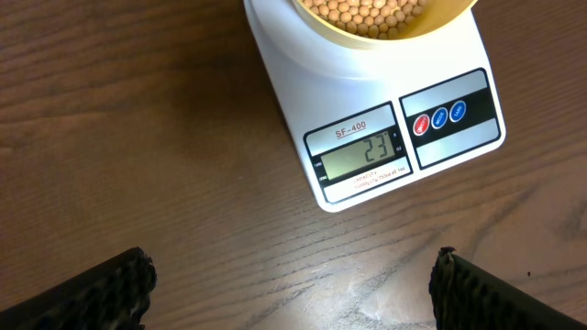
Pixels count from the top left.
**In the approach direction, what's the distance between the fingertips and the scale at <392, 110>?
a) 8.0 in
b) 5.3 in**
b

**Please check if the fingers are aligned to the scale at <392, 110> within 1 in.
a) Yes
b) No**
b

